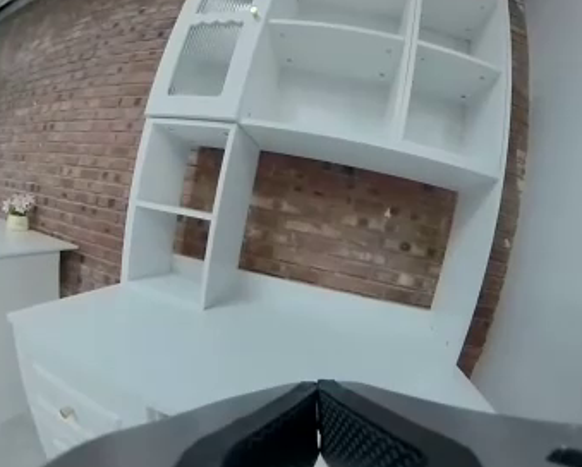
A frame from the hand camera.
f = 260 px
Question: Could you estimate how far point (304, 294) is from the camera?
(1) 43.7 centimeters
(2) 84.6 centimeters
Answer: 2

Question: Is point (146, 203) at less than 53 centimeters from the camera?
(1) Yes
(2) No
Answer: 2

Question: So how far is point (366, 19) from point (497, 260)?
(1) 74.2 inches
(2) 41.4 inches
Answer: 2

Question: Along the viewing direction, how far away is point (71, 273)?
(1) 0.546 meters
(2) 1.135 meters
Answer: 2

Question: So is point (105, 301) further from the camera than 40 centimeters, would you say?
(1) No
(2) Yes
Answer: 2

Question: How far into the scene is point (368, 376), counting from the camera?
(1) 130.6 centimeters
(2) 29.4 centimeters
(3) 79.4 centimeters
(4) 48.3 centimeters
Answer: 4

